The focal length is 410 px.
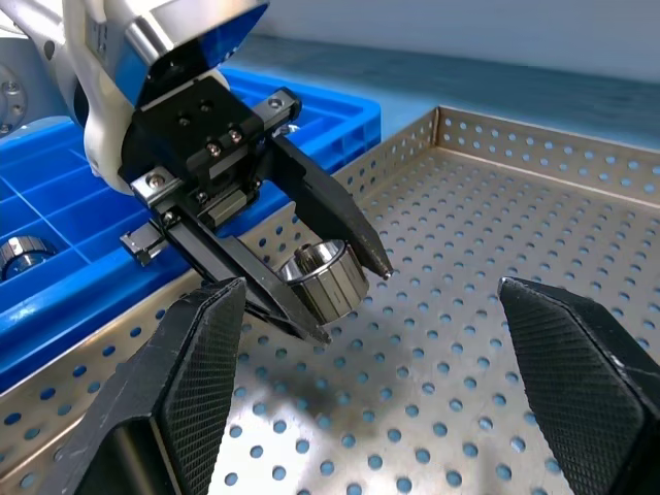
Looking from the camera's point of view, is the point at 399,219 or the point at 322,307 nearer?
the point at 322,307

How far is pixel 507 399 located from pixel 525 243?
4.58 inches

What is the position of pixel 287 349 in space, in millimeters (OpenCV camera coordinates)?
(-20, 54, 219)

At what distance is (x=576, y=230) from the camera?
26.8 centimetres

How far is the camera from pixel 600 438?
6.4 cm

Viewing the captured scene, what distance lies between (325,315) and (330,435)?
2.47 inches

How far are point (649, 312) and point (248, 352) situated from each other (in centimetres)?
21.7

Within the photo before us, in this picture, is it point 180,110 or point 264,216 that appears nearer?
point 180,110

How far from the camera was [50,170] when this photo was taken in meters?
0.36

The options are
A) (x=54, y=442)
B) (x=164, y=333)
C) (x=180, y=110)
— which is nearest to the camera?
(x=164, y=333)

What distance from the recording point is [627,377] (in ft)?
0.20

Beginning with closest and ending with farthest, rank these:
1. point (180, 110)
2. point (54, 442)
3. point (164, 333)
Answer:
point (164, 333)
point (180, 110)
point (54, 442)

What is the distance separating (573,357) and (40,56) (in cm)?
21.1

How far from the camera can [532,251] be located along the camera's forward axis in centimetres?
25.7

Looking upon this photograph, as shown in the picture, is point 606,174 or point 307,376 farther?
point 606,174

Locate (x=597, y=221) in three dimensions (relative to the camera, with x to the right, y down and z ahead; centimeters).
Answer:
(18.8, -2.0, 27.4)

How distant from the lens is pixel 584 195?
0.30 m

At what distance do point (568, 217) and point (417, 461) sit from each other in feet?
0.67

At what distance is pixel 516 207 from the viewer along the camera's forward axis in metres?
0.29

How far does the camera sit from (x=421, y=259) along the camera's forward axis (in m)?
0.26

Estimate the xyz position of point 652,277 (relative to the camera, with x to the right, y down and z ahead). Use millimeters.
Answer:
(190, 16, 231)

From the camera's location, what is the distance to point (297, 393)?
0.653 feet

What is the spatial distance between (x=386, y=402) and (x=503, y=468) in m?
0.06
